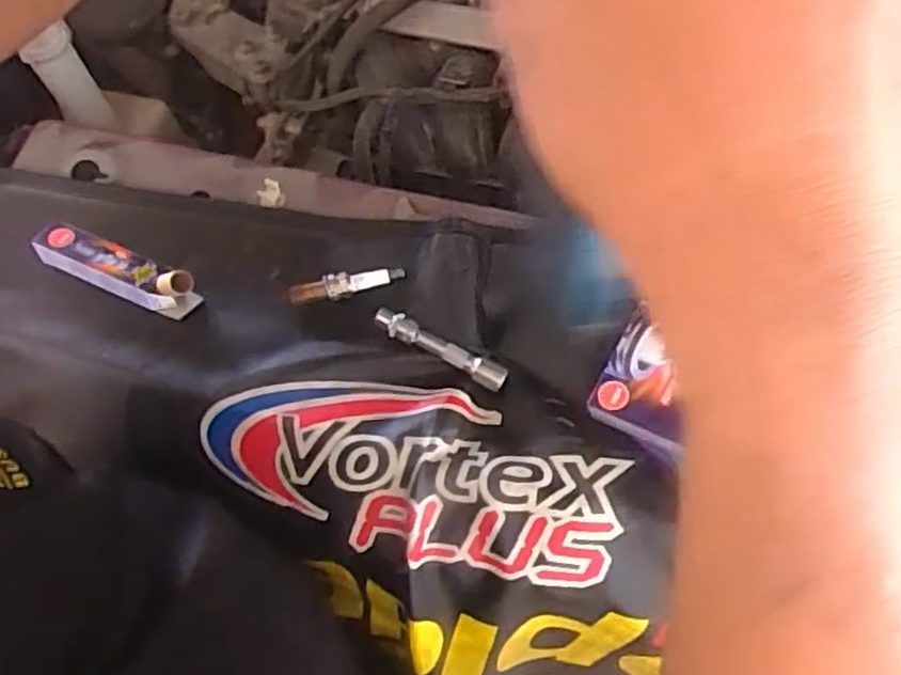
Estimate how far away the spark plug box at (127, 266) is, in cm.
52.0
